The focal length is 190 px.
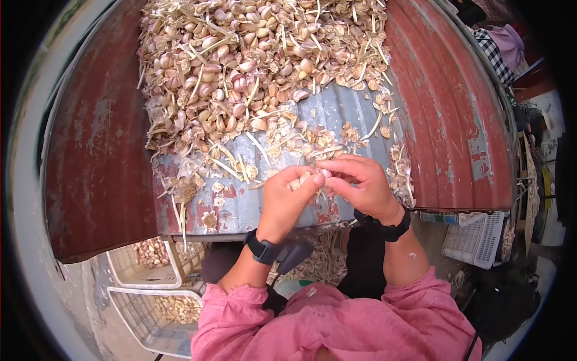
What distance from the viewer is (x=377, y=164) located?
21.7cm

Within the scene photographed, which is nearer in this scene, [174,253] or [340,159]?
[340,159]

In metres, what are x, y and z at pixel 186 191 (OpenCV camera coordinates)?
(-0.196, 0.022, 0.317)

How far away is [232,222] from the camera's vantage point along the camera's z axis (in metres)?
0.329

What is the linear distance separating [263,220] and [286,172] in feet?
0.242

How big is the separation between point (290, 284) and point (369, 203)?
59.5cm

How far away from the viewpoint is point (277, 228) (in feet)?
0.790

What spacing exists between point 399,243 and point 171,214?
1.412 feet

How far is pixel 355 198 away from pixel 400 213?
8.1cm

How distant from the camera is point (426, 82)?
260mm

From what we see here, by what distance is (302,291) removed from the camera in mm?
418

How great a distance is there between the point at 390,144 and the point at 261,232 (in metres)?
0.337

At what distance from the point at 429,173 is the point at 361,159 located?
21.2cm

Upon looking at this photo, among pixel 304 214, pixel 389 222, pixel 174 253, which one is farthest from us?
pixel 174 253

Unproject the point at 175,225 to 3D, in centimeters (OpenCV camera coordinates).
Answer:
(-23.5, 9.3, 32.4)

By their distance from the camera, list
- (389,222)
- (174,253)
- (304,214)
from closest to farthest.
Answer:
(389,222)
(304,214)
(174,253)

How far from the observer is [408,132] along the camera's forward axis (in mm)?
355

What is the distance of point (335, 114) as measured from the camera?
0.375 m

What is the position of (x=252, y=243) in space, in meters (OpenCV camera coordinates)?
(-0.051, 0.089, 0.248)

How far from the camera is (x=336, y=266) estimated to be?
716 millimetres

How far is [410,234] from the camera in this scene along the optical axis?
0.237 meters

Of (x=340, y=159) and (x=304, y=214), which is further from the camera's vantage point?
(x=304, y=214)
